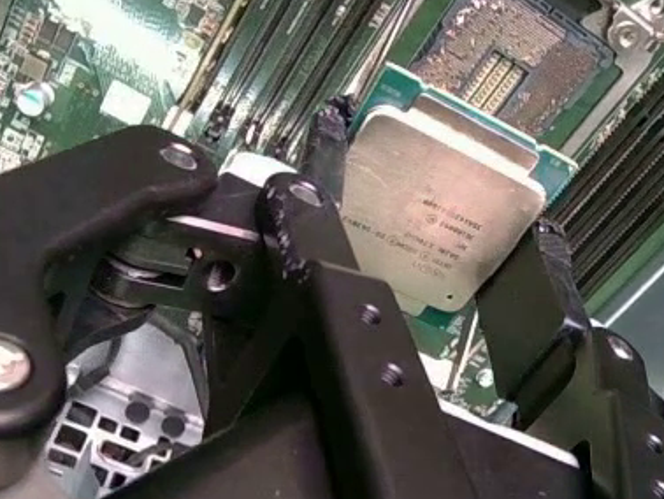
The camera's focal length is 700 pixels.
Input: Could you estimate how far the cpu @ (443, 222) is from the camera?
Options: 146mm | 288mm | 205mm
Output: 146mm
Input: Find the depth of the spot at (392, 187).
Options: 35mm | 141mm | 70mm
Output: 141mm
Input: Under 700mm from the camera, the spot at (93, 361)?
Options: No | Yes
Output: Yes
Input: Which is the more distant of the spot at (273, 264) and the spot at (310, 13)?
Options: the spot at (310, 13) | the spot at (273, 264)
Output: the spot at (310, 13)
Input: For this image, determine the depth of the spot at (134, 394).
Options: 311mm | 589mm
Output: 311mm
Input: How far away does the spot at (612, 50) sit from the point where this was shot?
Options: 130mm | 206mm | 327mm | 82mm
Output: 206mm
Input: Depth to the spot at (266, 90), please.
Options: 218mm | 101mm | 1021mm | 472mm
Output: 218mm
